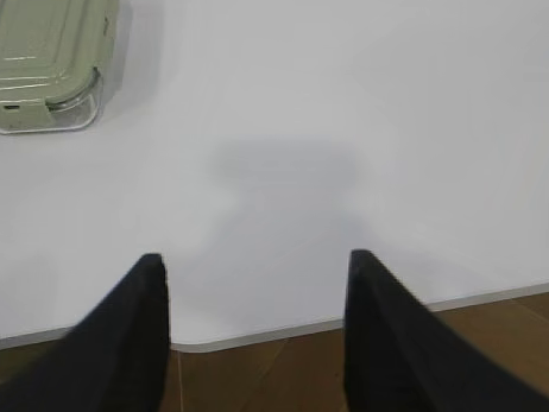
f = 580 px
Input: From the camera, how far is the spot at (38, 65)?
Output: 0.388 metres
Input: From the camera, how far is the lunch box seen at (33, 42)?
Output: 0.399 metres
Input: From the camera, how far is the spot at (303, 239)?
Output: 0.379 metres
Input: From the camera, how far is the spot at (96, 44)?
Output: 0.402 metres
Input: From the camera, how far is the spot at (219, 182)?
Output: 0.403 metres
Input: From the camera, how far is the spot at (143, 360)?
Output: 0.097 metres
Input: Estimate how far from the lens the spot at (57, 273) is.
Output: 0.374 metres
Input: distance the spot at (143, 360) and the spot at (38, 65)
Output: 0.344 metres
